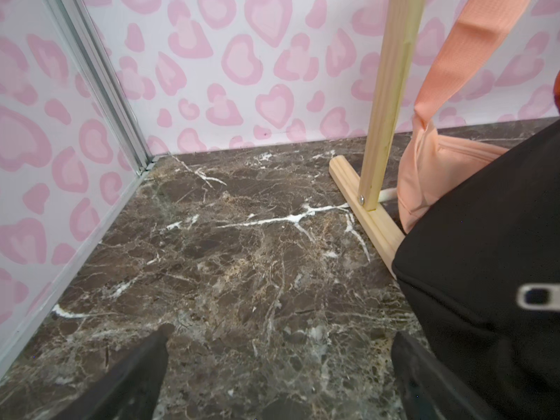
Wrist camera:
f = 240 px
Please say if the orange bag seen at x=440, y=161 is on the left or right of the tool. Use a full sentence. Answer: Compared with the jaws, the orange bag seen at x=440, y=161 is off to the right.
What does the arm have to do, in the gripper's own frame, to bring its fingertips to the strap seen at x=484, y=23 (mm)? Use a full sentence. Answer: Using the gripper's own axes, the move from the fingertips to the strap seen at x=484, y=23 is 130 mm to the right, 119 mm up and 118 mm forward.
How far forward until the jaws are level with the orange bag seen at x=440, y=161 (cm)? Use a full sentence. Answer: The approach-axis offset between the TCP and the orange bag seen at x=440, y=161 is 15.0 cm.
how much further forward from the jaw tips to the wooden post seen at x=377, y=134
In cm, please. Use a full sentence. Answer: The wooden post seen at x=377, y=134 lies ahead of the gripper tips, along the gripper axis, by 16.7 cm.
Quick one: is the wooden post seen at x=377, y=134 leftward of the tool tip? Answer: no
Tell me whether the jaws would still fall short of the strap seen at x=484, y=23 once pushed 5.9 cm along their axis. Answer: yes
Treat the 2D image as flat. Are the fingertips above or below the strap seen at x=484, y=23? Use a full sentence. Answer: The fingertips appear below the strap seen at x=484, y=23 in the 2D image.
